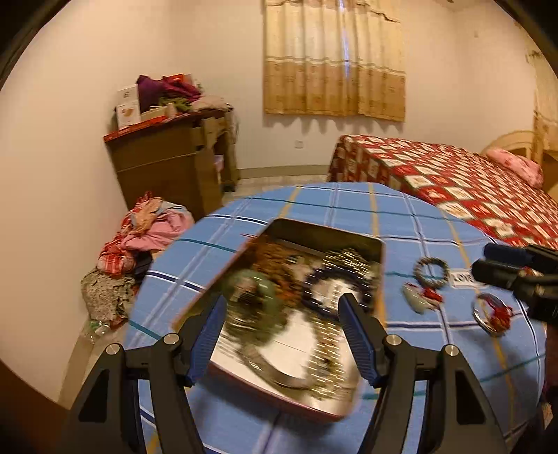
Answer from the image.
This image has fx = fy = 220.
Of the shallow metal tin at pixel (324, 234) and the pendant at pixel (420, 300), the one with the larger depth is the shallow metal tin.
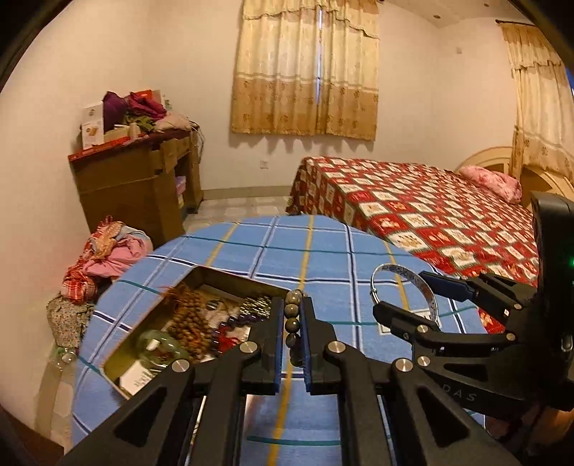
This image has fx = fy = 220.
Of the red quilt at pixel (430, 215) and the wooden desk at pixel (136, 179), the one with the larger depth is the wooden desk.
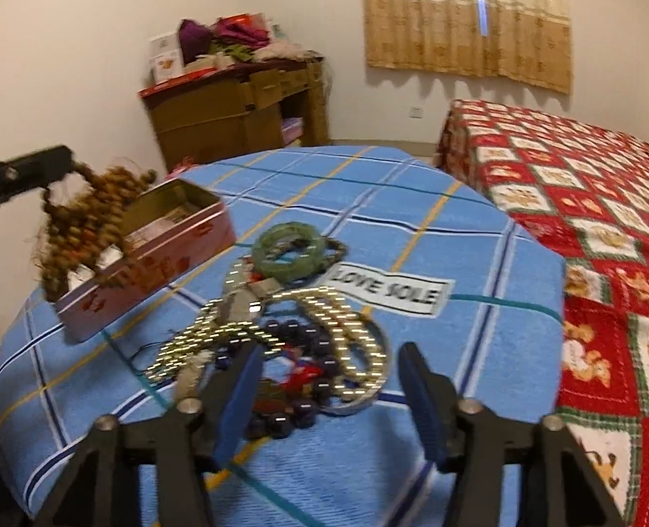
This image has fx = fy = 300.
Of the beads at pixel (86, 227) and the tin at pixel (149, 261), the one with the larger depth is the tin.
